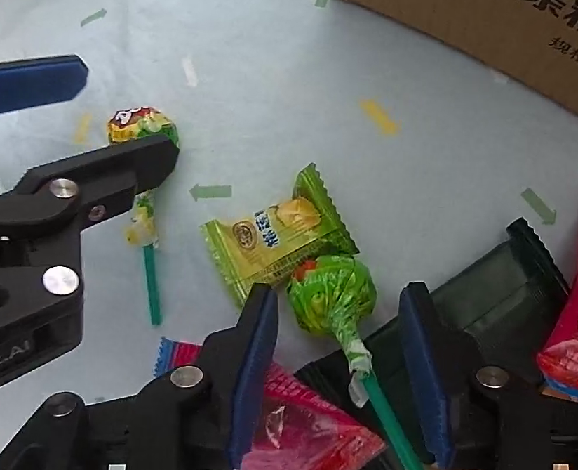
Estimate depth: the spot at pixel (210, 343). A rough figure will do.
=> around 4 inches
Next: depth of the spot at pixel (157, 79) minus depth of the spot at pixel (210, 446). A rough figure will do.
=> around 4 inches
distance camera the spot at pixel (348, 227)
A rough figure will do.
=> around 5 inches
Estimate the camera's range to the spot at pixel (526, 136). A rough figure will do.
=> around 5 inches
How far back from the lens is the spot at pixel (116, 334)? A rough figure will do.
=> around 6 inches
Estimate the distance that separates the spot at pixel (157, 79) and the spot at pixel (116, 334). A rough figure will do.
=> around 4 inches
distance from camera to the spot at pixel (81, 229)? A rough figure will do.
=> around 4 inches
